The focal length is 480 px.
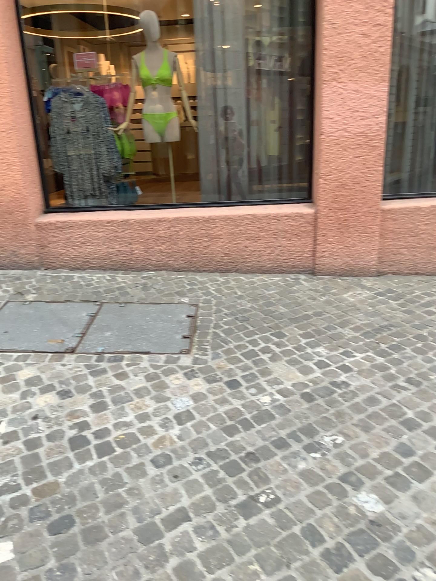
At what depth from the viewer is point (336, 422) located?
7.43 feet

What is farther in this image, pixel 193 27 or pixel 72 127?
pixel 72 127

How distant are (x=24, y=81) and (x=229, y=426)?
332 cm

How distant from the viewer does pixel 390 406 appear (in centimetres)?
237

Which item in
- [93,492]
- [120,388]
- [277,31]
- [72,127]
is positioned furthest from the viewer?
[72,127]

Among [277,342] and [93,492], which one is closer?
[93,492]

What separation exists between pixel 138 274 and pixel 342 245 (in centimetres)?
173

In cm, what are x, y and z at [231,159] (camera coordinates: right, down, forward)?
(13, -112, 432)

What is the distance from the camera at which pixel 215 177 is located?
4359mm

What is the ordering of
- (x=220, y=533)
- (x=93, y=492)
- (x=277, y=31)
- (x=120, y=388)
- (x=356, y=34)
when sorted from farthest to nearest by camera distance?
(x=277, y=31), (x=356, y=34), (x=120, y=388), (x=93, y=492), (x=220, y=533)

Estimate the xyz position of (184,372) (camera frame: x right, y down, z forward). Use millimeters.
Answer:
(-184, 490, 2684)

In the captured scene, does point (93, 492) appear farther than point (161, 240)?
No

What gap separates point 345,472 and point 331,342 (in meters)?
1.11

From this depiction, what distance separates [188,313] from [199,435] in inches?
50.3

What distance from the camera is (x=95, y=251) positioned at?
4.13 m

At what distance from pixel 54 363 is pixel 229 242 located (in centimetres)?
187

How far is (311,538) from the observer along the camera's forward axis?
1.68m

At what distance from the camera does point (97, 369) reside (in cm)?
271

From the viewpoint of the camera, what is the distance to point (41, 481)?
1.95 m

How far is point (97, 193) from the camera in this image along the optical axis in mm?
4508

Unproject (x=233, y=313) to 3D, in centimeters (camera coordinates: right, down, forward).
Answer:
(12, 20, 337)

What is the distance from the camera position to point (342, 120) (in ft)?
12.1

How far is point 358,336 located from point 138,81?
9.31 feet
